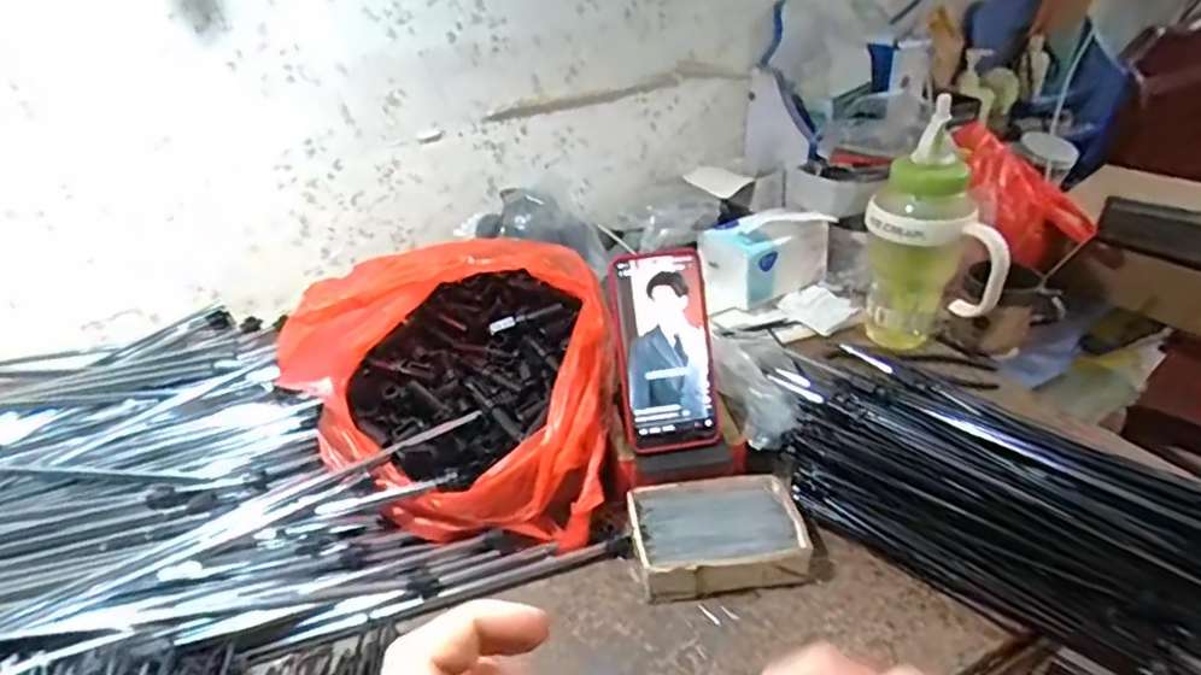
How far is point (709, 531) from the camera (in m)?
0.527
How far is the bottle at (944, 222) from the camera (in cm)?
72.1
